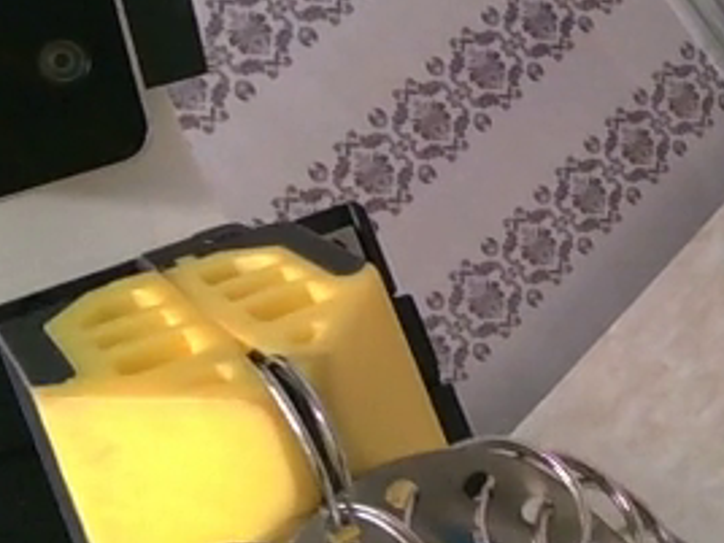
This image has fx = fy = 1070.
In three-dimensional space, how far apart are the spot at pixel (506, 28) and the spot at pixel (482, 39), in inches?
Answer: 0.9 inches
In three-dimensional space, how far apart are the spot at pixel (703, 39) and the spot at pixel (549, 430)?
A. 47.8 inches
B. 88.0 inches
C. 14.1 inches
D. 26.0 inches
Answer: C. 14.1 inches
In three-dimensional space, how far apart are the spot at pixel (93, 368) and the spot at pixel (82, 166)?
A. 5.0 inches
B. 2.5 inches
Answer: B. 2.5 inches
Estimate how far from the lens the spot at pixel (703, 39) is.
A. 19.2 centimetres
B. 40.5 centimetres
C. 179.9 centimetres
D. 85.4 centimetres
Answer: D. 85.4 centimetres
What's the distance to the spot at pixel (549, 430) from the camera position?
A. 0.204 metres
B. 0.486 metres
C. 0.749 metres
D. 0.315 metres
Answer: C. 0.749 metres
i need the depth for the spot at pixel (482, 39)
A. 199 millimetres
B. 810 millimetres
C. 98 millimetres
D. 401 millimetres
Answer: B. 810 millimetres
